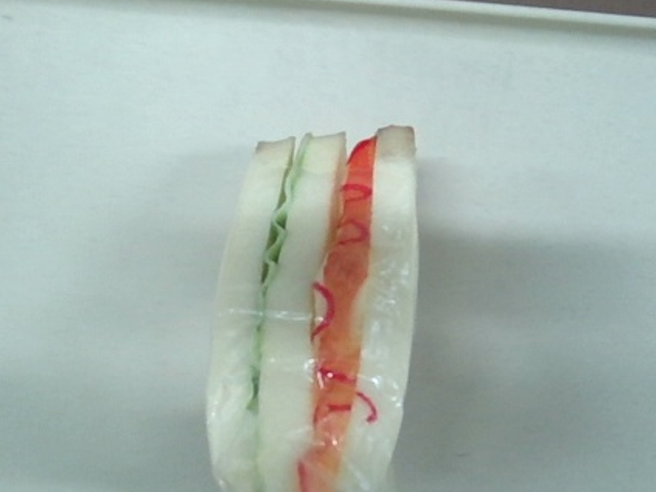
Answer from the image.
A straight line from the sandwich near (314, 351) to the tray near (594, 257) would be 15.1 cm long.
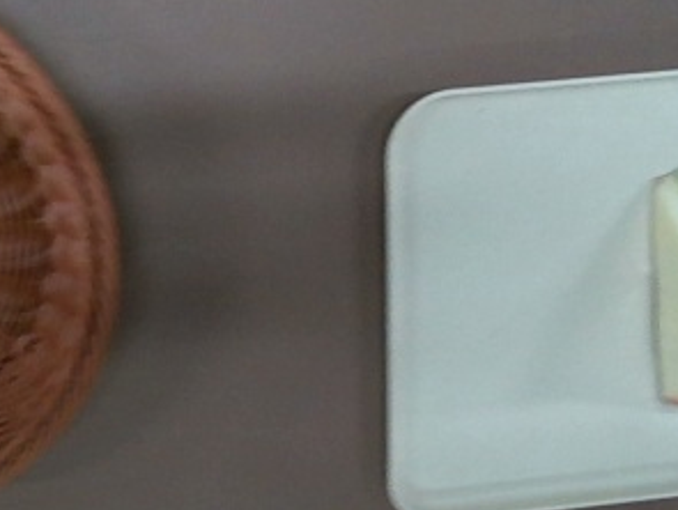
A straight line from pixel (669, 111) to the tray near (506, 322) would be 14.3 cm long.
